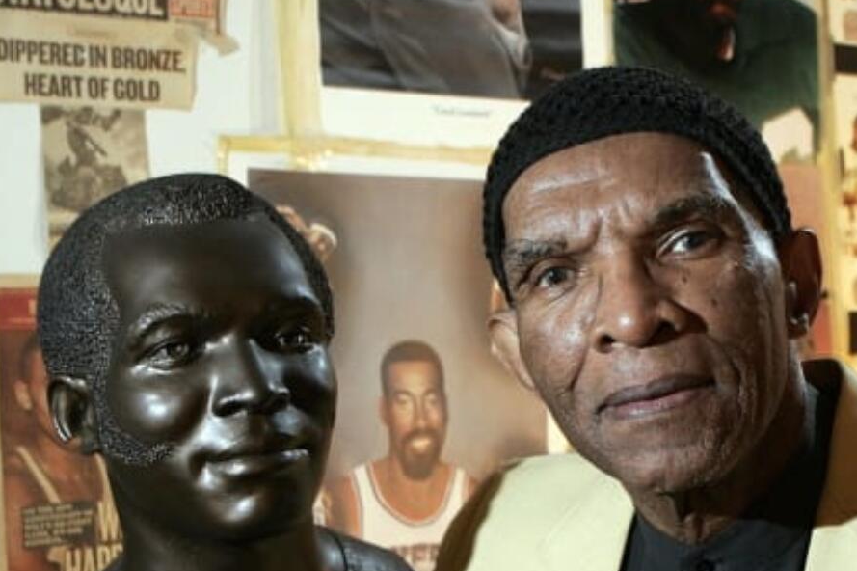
Q: How distant is the black knit kufi cap near [629, 114] from the newspaper clipping near [36, 465]?
A) 117 cm
B) 55 cm
C) 526 cm
D) 248 cm
A: B
Q: Any idea how wide the black knit kufi cap near [629, 114] is?
A) 15 cm
B) 23 cm
A: A
Q: Looking at this photo, what's the depth of the black knit kufi cap near [629, 114]?
A) 414 cm
B) 721 cm
C) 137 cm
D) 238 cm
A: C
Q: For my depth test, please say which of the bronze bust near [207, 488] and the newspaper clipping near [36, 465] is the farther object.
A) the bronze bust
B) the newspaper clipping
A: B
